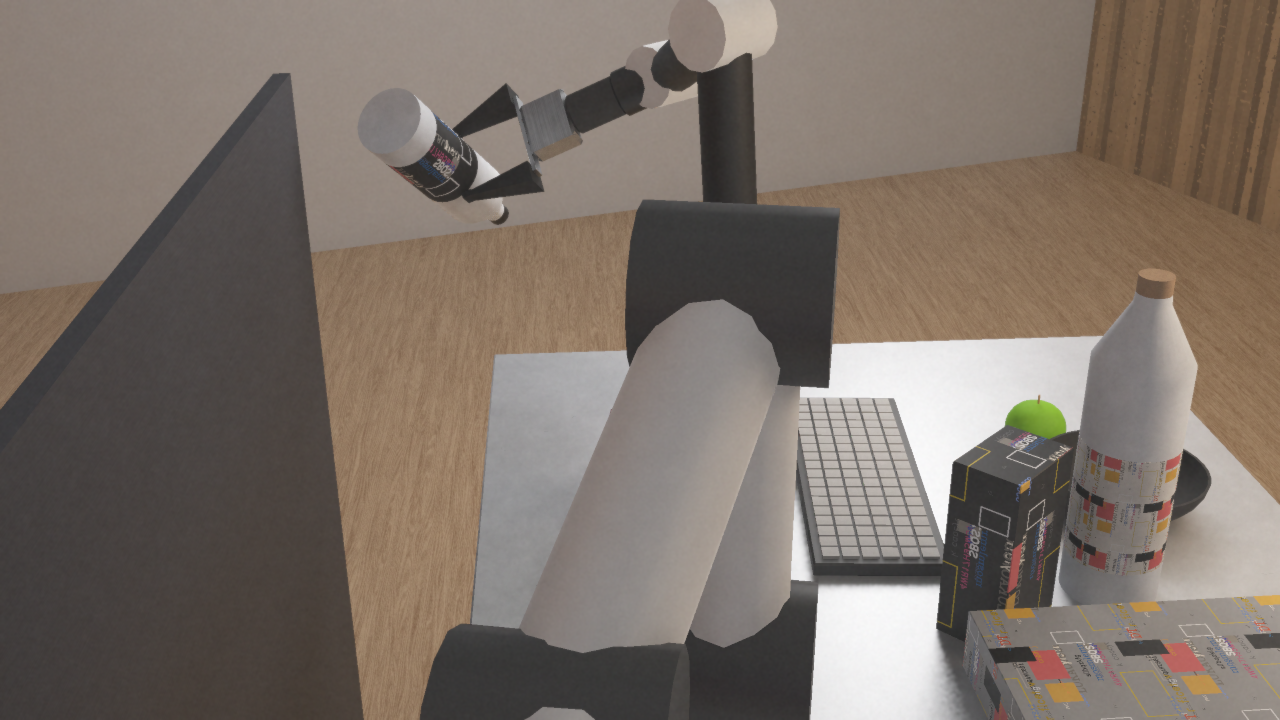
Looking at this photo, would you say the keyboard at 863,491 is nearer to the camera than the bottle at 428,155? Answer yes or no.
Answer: Yes.
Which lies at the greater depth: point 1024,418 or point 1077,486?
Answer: Point 1024,418.
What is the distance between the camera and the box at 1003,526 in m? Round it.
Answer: 1.1 m.
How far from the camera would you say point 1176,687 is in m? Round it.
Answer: 1.1 m.
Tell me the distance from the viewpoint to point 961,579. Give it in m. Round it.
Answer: 1.2 m.
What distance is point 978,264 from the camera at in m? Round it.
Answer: 3.9 m.
